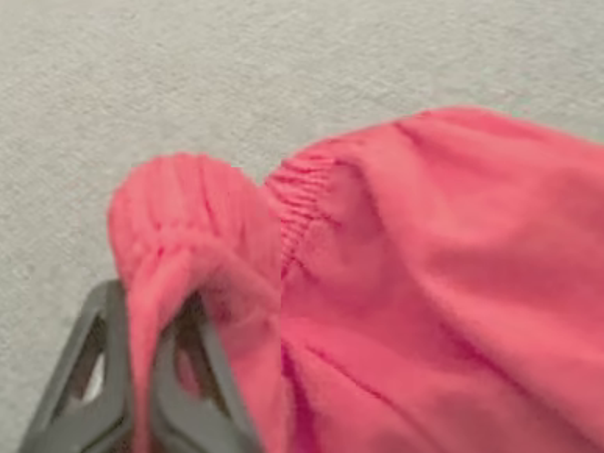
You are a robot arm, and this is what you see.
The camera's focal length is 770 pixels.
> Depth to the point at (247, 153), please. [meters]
About 0.260 meters.
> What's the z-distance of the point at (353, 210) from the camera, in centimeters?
The point at (353, 210) sits about 15.6 centimeters away.
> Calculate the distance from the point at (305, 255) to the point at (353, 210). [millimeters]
Looks like 13 millimeters.
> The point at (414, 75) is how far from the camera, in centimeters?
Depth: 28.9 centimeters.
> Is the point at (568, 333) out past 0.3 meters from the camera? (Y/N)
N
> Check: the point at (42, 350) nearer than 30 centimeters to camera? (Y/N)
Y
